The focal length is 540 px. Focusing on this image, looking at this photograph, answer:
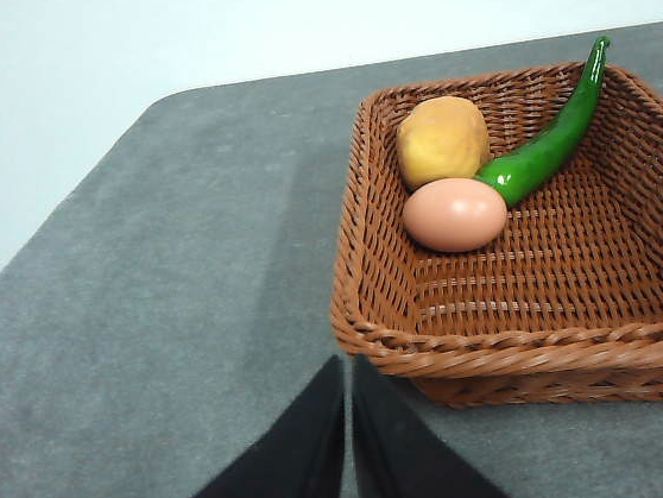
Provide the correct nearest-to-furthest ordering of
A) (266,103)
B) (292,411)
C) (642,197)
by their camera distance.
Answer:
(292,411), (642,197), (266,103)

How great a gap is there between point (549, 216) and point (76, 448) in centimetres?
29.6

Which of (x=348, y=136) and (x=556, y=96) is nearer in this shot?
(x=556, y=96)

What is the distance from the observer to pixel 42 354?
32.9 cm

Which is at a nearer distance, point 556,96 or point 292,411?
point 292,411

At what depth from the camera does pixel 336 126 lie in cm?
54.7

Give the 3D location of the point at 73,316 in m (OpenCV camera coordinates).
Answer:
(-0.166, 0.044, 0.356)

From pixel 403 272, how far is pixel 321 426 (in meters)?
0.21

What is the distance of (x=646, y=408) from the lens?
232 mm

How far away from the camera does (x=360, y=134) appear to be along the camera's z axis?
0.36m

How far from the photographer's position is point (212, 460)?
0.25 m

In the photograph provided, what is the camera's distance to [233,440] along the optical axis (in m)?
0.26

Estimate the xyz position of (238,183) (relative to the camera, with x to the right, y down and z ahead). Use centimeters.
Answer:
(-8.2, -5.7, 47.5)

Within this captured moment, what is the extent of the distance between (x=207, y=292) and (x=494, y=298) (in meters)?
0.18

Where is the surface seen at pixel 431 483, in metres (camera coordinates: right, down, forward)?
(0.014, 0.032, 0.074)

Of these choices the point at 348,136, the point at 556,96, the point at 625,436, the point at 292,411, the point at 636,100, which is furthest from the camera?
the point at 348,136

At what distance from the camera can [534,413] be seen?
0.24 m

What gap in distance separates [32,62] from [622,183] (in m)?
0.71

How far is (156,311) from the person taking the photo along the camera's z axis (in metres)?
0.34

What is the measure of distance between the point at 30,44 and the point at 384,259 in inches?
25.17

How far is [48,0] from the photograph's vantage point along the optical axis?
0.67 m

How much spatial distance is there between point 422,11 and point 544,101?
0.32 meters
